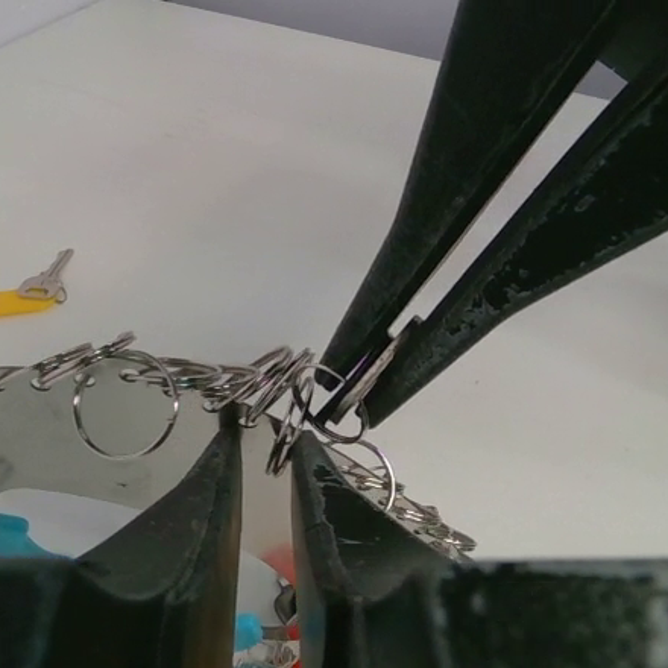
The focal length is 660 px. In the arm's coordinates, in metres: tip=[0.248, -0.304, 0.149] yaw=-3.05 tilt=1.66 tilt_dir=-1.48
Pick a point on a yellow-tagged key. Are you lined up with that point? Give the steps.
Yellow-tagged key: at (25, 298)
Spot straight below the gripper: (264, 445)
Gap right in the image ≈ -0.146 m
Gap up in the image ≈ 0.209 m
Image right, in the arm's axes = (cos(yaw), sin(yaw)) = (cos(-3.05), sin(-3.05)) = (-0.996, -0.091)
Image up, in the arm's axes = (-sin(yaw), cos(yaw)) = (0.091, -0.996)
Move = gap right × image right + gap up × image up = -0.146 × (-0.996, -0.091) + 0.209 × (0.091, -0.996) = (0.164, -0.195) m
Goal = tip + move = (0.248, -0.304) + (0.164, -0.195) = (0.412, -0.499) m
Distance to move = √(0.164² + (-0.195)²) = 0.255 m
Lined up (within 0.02 m)? 0.255 ≥ 0.02, so no
